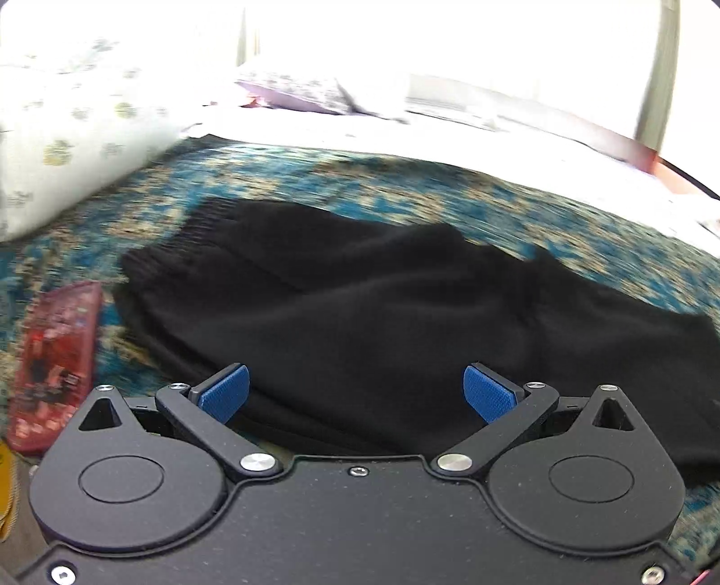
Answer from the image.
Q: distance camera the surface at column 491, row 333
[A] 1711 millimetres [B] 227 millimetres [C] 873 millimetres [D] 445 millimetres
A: B
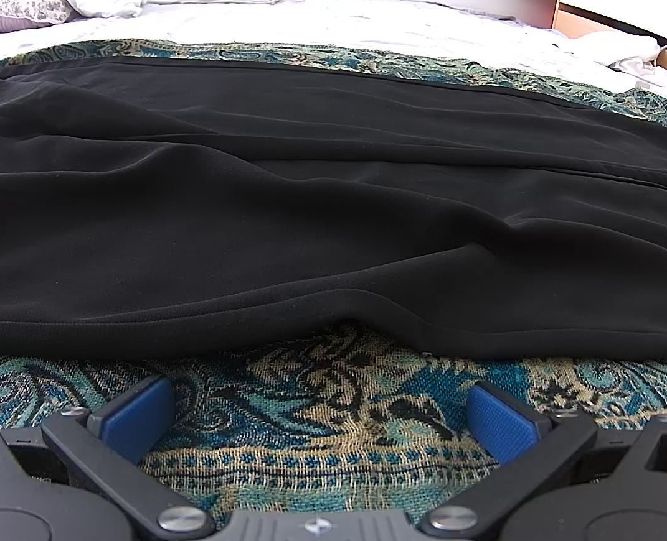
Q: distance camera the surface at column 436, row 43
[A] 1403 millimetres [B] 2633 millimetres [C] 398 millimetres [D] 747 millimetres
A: D
